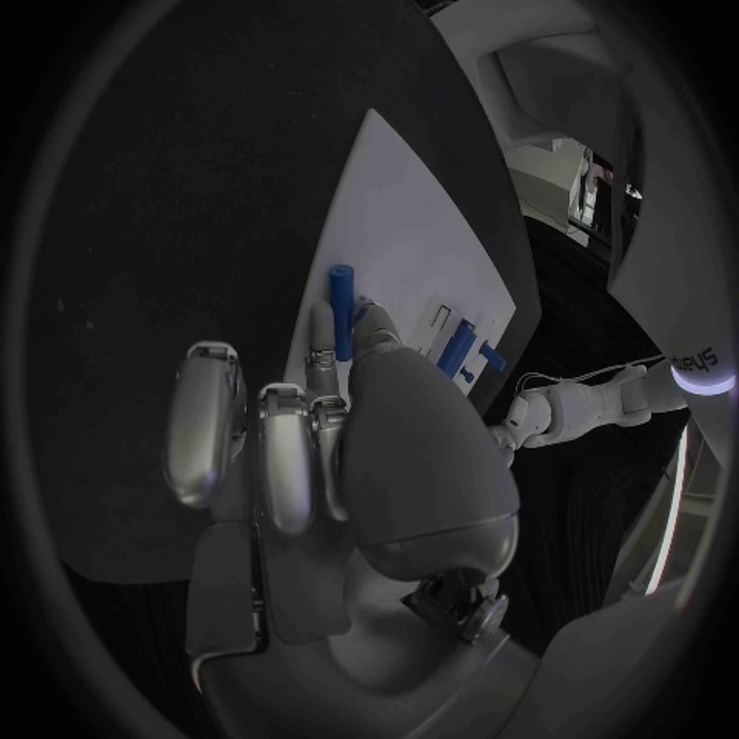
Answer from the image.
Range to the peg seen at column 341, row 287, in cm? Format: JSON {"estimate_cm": 11.6}
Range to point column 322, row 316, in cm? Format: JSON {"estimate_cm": 12.1}
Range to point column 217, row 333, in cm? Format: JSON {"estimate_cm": 10.1}
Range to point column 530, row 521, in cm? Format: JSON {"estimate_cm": 65.1}
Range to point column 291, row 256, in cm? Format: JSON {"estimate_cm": 10.4}
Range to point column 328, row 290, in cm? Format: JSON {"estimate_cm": 12.4}
